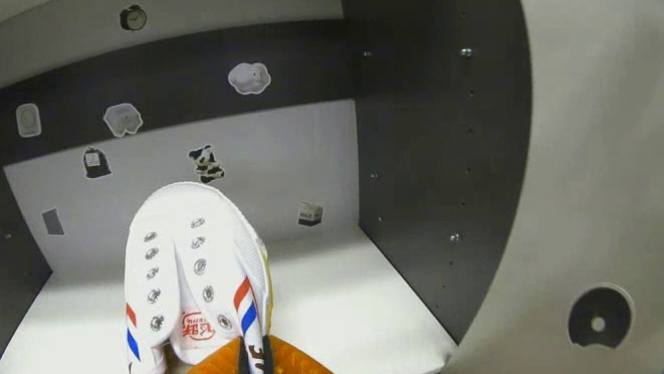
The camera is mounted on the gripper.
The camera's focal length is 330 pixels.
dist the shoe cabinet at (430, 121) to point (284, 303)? 253 mm
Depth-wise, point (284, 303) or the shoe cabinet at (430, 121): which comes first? the shoe cabinet at (430, 121)
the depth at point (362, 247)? 424 mm
